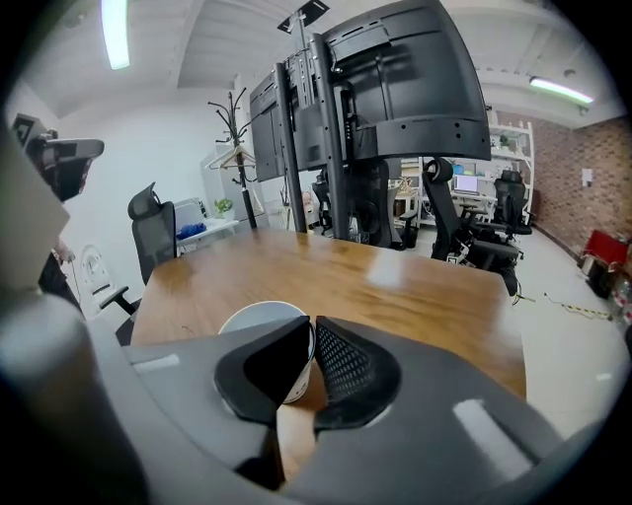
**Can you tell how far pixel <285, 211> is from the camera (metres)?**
Looks like 2.072 metres.

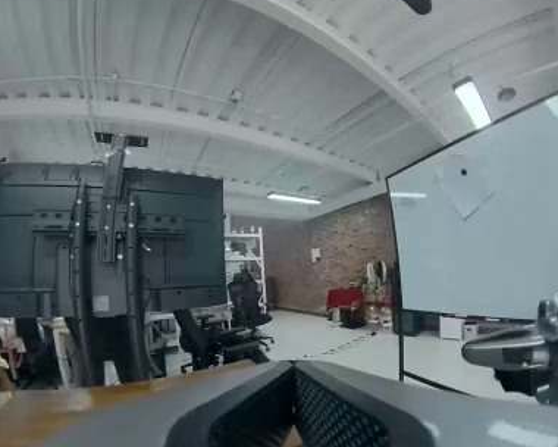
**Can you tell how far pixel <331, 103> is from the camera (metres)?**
Looks like 2.273 metres.

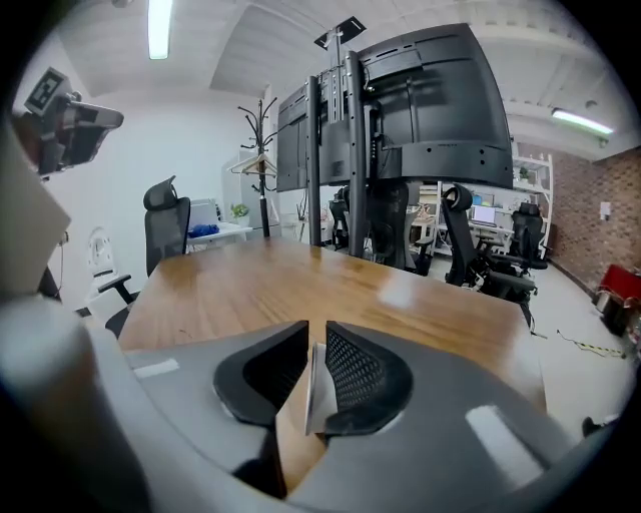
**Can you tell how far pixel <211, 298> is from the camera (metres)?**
Looks like 0.255 metres.

